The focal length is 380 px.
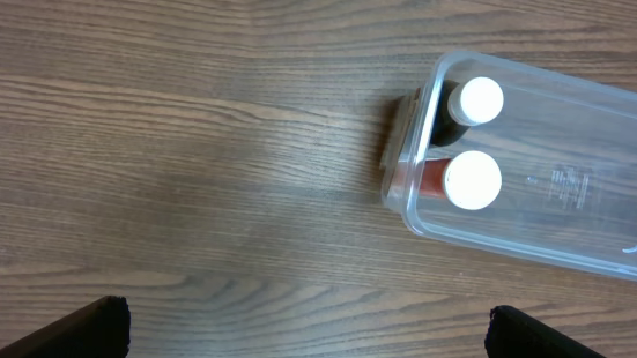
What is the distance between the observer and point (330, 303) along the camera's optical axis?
1.157 feet

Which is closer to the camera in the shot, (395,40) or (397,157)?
(397,157)

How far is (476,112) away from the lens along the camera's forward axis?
0.243 metres

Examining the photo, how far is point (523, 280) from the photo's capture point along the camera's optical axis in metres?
0.379

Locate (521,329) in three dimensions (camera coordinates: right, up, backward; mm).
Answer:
(44, -33, -82)

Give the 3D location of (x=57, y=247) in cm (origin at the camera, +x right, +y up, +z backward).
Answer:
(-22.9, -6.0, -31.9)

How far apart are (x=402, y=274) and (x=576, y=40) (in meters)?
0.289

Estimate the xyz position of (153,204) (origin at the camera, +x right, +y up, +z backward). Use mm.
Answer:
(-147, -23, -329)

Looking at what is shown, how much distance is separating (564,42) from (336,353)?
37.9 centimetres

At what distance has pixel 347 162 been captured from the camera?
1.155 ft

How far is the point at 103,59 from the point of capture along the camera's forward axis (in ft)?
1.053

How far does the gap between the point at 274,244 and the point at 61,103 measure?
0.223 m

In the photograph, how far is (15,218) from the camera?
31.4 centimetres

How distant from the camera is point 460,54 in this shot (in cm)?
26.1

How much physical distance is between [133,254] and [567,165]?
0.426 metres

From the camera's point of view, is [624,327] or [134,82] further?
[624,327]

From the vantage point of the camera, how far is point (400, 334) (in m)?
0.363

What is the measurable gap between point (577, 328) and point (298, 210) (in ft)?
1.031

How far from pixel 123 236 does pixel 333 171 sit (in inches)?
7.77

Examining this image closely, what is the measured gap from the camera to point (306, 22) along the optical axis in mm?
344

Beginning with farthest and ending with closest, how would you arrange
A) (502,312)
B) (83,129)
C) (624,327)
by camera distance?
(624,327) → (83,129) → (502,312)

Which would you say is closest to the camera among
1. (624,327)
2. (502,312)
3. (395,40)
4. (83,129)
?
(502,312)

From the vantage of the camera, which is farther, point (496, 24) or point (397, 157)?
point (496, 24)
